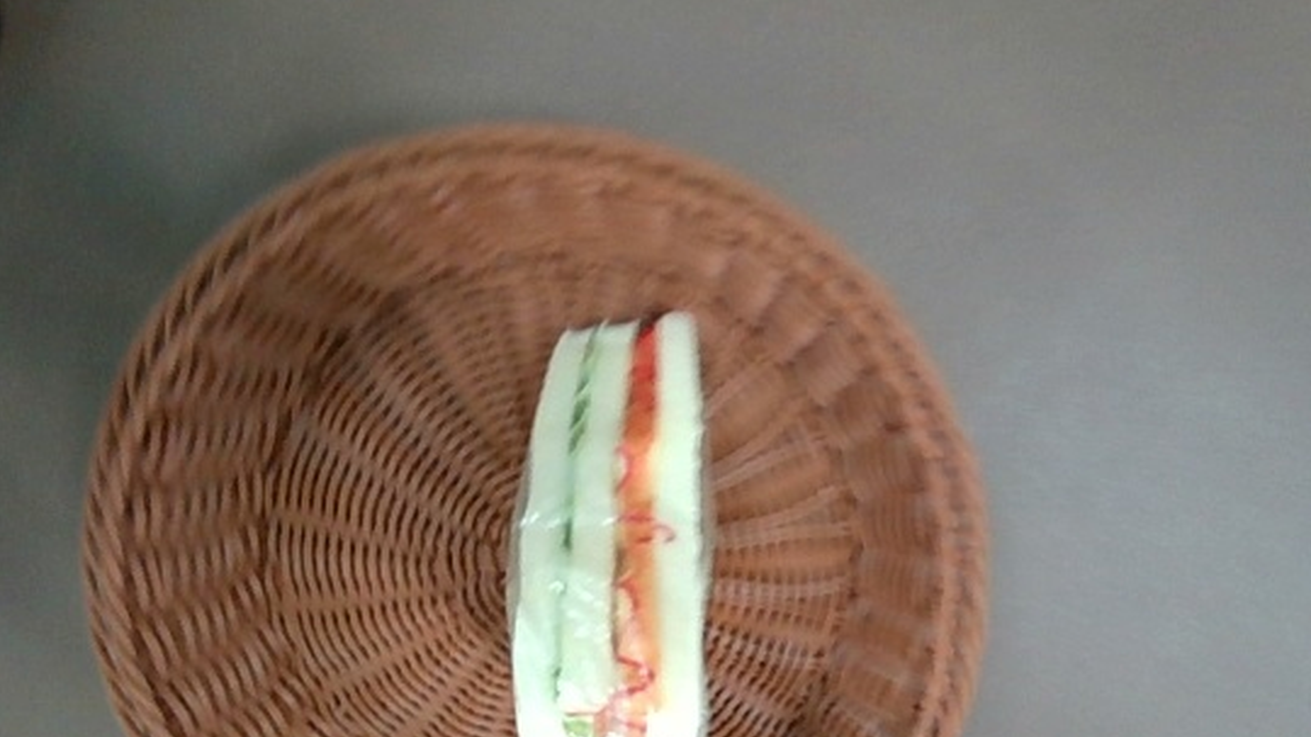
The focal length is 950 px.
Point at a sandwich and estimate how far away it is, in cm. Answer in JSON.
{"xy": [611, 558], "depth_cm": 26.5}
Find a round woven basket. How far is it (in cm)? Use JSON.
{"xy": [244, 606], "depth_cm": 34.2}
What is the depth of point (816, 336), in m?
0.309
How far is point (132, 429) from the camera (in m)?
0.295
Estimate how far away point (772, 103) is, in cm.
33.3
